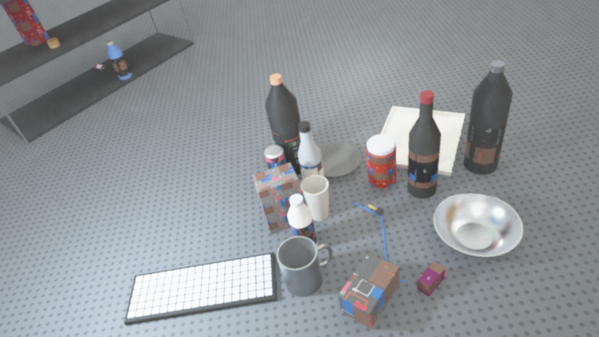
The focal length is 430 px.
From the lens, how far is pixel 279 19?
214.0cm

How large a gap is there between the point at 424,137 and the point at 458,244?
0.263m

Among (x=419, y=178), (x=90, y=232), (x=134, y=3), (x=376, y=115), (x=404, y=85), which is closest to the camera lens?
(x=419, y=178)

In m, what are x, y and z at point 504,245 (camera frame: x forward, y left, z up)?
(0.973, -0.463, -0.173)

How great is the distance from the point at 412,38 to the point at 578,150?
0.837m

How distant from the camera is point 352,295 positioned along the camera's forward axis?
884 millimetres

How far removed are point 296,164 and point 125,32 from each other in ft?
5.294

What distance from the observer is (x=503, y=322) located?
2.834 feet

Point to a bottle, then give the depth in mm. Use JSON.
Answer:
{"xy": [309, 152], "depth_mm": 1098}

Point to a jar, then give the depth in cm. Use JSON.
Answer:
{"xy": [381, 161], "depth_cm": 110.8}

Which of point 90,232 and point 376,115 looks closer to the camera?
point 90,232

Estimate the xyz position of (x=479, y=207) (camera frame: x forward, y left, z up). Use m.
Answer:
(1.055, -0.441, -0.096)

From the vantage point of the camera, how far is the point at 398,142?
1.310 meters

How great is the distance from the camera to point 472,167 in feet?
3.814

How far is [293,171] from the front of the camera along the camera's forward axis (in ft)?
3.444

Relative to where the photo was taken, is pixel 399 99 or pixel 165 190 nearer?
pixel 165 190

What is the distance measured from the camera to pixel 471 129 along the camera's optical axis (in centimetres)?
110.2

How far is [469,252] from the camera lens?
0.986 m

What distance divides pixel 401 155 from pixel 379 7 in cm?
109.5
